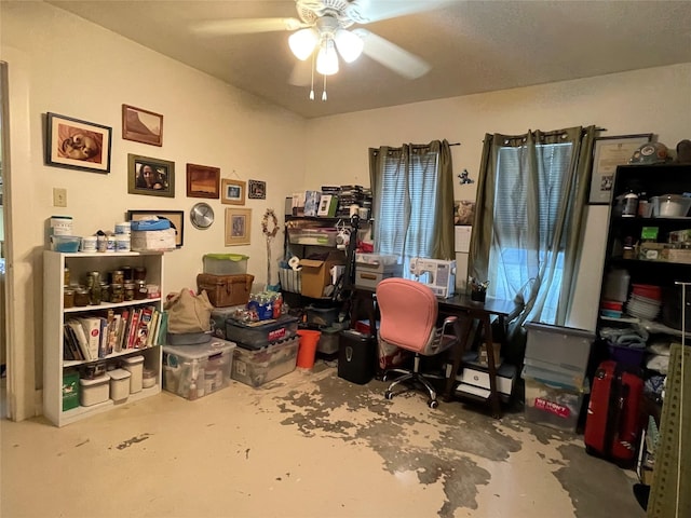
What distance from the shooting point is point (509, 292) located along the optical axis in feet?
10.4

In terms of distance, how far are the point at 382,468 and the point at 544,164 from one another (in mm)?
2519

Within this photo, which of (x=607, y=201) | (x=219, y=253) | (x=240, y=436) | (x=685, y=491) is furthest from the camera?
(x=219, y=253)

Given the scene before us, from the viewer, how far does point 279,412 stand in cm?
257

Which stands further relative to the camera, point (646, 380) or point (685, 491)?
point (646, 380)

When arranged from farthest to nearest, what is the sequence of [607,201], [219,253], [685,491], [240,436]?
[219,253] → [607,201] → [240,436] → [685,491]

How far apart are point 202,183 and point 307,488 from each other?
98.5 inches

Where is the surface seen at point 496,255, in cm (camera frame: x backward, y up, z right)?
(-322, 3, 128)

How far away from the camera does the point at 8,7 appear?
6.97 ft

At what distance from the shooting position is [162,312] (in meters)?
2.73

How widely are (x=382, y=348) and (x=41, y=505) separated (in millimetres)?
2268

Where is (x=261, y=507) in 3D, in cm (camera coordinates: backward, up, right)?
(-171, -112, -38)

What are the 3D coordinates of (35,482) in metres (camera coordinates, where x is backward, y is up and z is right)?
(-1.77, -1.05, -1.45)

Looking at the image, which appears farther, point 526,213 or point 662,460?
point 526,213

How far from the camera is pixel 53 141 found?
2.33 m

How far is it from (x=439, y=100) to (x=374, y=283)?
1778 millimetres

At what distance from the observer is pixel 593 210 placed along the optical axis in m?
2.86

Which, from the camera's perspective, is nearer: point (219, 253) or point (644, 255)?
point (644, 255)

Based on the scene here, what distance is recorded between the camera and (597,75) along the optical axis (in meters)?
2.79

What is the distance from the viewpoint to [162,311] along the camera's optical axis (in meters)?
2.74

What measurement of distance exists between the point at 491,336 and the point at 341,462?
4.51ft

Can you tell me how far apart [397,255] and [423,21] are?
201 centimetres

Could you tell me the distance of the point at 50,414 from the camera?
7.55 feet
